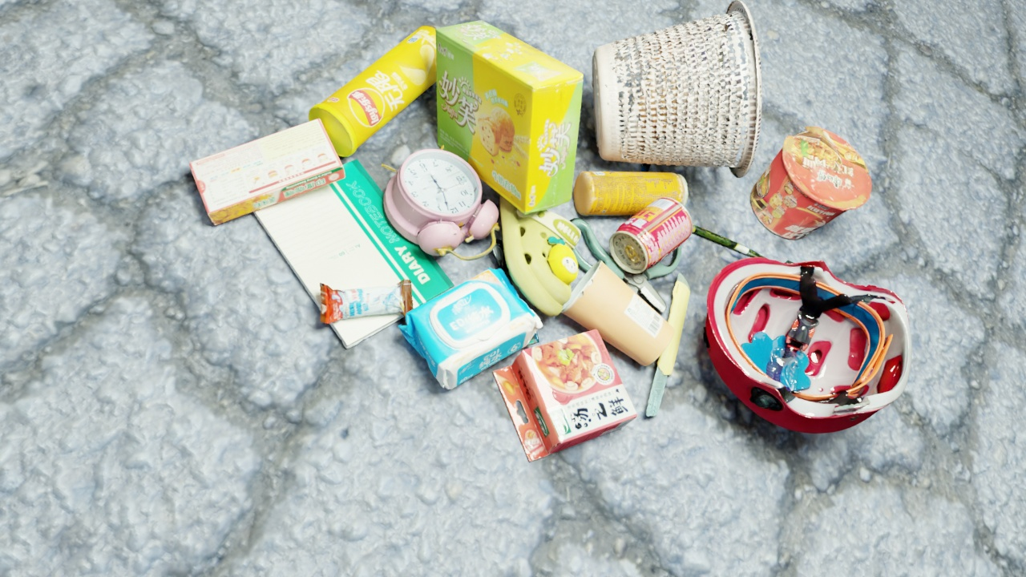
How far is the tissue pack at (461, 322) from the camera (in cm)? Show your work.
Edges: (421, 356), (522, 299)
Real size across the line of sight ≈ 12.9 cm
Size in the image = √((522 − 421)² + (356 − 299)²) = 116 px
Focal length ≈ 740 px
Distance from the camera = focal length × real size ÷ size in the image = 740 × 12.9 ÷ 116 = 82.3 cm
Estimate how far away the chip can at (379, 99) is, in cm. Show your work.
Edges: (326, 132), (435, 42)
Real size across the line of sight ≈ 18.0 cm
Size in the image = √((435 − 326)² + (132 − 42)²) = 141 px
Distance from the camera = focal length × real size ÷ size in the image = 740 × 18.0 ÷ 141 = 94.5 cm
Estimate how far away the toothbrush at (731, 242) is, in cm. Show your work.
Edges: (693, 228), (762, 257)
Real size across the line of sight ≈ 10.3 cm
Size in the image = √((762 − 693)² + (257 − 228)²) = 75 px
Distance from the camera = focal length × real size ÷ size in the image = 740 × 10.3 ÷ 75 = 101.6 cm
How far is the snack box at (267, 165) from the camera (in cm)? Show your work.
Edges: (199, 195), (333, 148)
Real size across the line of sight ≈ 16.2 cm
Size in the image = √((333 − 199)² + (195 − 148)²) = 142 px
Distance from the camera = focal length × real size ÷ size in the image = 740 × 16.2 ÷ 142 = 84.4 cm
